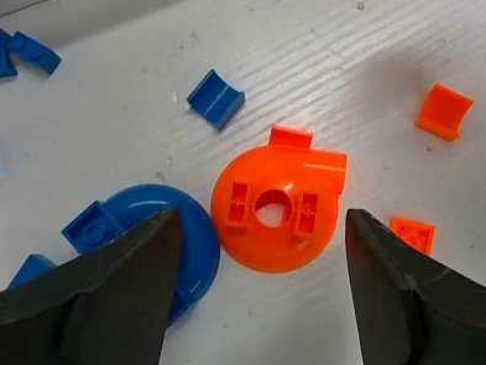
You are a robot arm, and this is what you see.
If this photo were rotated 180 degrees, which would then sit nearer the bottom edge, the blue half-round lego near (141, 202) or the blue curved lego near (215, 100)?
The blue curved lego
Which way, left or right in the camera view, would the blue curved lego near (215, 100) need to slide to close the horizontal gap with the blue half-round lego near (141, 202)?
Left
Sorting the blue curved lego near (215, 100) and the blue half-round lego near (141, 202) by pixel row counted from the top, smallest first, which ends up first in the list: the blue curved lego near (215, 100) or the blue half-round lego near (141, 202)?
The blue curved lego
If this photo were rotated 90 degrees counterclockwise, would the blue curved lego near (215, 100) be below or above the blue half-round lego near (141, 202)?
Above
